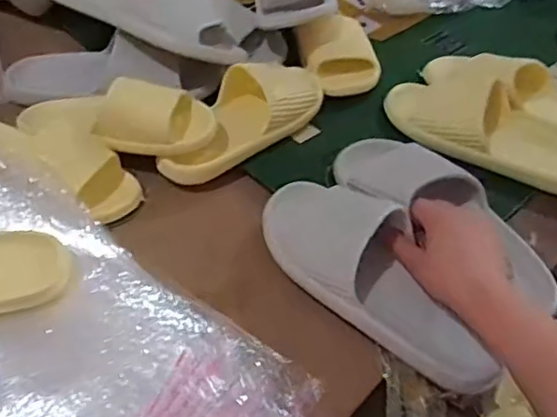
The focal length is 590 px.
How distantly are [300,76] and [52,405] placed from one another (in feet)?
1.542

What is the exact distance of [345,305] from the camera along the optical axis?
0.546 m

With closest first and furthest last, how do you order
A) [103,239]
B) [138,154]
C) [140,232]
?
[103,239] → [138,154] → [140,232]

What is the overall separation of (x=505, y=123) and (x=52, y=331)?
1.889 ft

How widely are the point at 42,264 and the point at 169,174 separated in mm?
183

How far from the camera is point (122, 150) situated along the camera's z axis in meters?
0.653

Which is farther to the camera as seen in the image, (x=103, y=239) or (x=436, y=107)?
(x=436, y=107)

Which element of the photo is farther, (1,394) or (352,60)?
(352,60)

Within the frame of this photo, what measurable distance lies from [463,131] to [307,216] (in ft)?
0.829

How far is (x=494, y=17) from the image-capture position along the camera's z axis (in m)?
1.008

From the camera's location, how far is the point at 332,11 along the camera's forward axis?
0.807m

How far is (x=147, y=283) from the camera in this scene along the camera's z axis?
1.768 ft

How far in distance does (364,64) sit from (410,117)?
0.102m

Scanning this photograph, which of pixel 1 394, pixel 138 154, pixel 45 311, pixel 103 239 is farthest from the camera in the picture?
pixel 138 154

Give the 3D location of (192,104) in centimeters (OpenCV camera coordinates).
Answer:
(-10.3, -12.5, 69.6)

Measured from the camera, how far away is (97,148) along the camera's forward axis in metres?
0.642

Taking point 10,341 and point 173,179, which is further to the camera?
point 173,179

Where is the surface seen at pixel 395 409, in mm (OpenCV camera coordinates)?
(104, 179, 527)

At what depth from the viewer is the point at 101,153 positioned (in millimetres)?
639

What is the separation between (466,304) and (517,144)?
0.303m

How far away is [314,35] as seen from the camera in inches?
32.04

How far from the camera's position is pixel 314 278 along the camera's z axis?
0.565 m

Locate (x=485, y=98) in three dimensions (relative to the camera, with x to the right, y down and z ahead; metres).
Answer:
(0.249, -0.133, 0.720)
